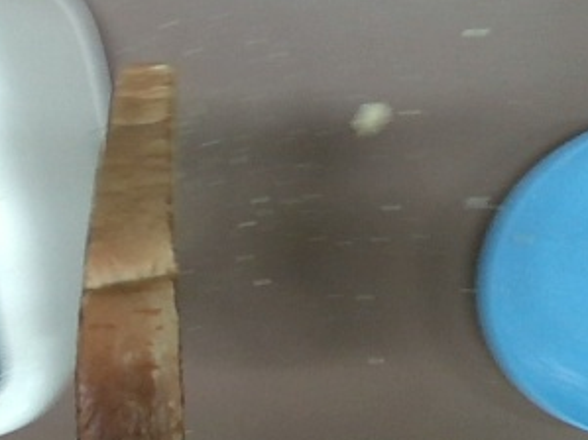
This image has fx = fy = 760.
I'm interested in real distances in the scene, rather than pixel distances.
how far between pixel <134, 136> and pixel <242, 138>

approx. 0.289 m

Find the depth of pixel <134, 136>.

approx. 0.180 m

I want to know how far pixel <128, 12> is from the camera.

approx. 0.446 m

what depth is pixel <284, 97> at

approx. 0.460 m

